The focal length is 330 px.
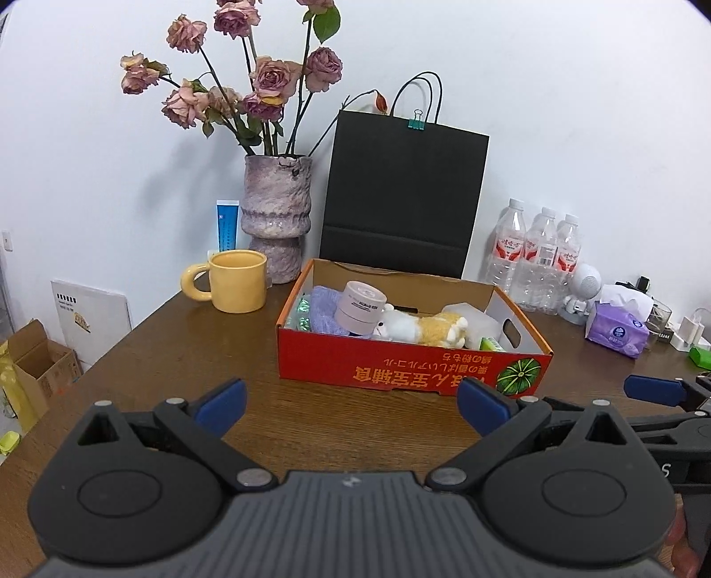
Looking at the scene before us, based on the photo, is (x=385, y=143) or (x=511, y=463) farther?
(x=385, y=143)

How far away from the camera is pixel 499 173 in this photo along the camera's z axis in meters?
0.601

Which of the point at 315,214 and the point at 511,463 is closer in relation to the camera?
the point at 511,463

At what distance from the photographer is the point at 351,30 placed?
0.506m

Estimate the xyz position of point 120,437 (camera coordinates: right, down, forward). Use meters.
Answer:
(-0.059, 0.035, 0.064)

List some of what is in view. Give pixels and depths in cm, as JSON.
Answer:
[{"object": "yellow mug", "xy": [235, 286], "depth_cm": 48.7}]

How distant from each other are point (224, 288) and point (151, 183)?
0.444 meters

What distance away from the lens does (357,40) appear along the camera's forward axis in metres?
0.515

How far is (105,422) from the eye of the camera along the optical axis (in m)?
0.072

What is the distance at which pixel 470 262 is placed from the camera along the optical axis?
68.7 cm

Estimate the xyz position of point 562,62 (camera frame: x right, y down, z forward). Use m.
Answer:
(0.455, -0.511, 0.470)

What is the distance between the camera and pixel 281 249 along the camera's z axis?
1.983ft

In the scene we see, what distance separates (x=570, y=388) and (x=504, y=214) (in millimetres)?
371

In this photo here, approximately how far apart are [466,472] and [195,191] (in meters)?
0.783

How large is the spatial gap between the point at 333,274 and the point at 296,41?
19.44 inches

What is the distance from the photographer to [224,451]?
0.068 m

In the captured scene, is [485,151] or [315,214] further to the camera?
[315,214]

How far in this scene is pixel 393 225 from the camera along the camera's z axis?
0.548m
